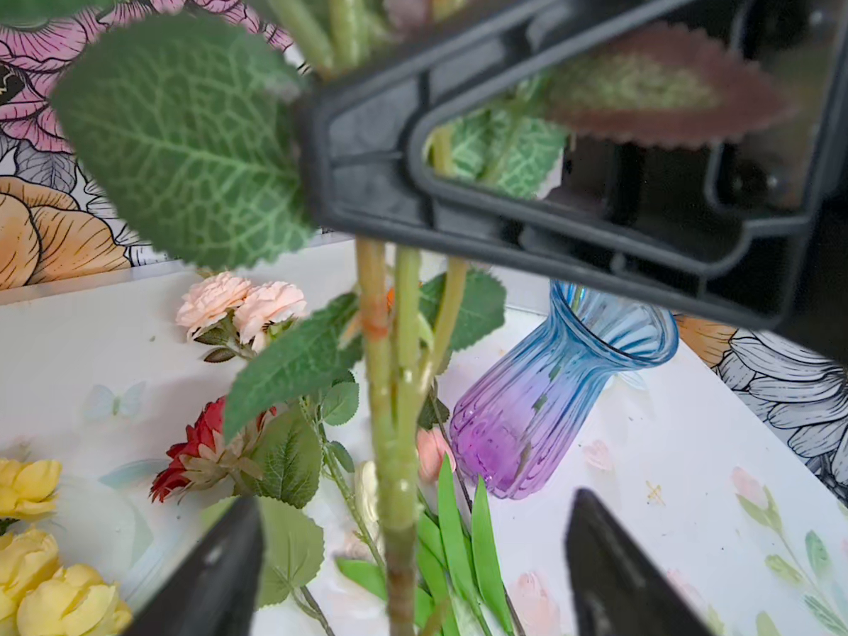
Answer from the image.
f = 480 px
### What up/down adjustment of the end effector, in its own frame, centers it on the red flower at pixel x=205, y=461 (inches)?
7.5 inches down.

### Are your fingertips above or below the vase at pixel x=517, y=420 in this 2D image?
Below.

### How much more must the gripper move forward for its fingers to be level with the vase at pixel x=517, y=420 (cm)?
24.0 centimetres.

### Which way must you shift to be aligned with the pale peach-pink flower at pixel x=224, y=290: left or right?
Left.

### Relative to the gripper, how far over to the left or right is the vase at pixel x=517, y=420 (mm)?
83 millimetres to the right.

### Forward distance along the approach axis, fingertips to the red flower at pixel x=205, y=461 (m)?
0.179 metres.

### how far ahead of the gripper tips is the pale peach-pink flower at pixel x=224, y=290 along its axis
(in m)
0.320 metres.

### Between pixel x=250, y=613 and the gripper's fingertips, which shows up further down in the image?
Pixel x=250, y=613.

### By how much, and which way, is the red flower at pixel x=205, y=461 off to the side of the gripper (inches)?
6.0 inches to the left.

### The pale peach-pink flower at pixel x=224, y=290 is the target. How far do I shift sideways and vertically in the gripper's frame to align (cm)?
18.2 centimetres to the left, then 14.3 centimetres down.

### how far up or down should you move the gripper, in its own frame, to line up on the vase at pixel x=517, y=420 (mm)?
216 millimetres down.

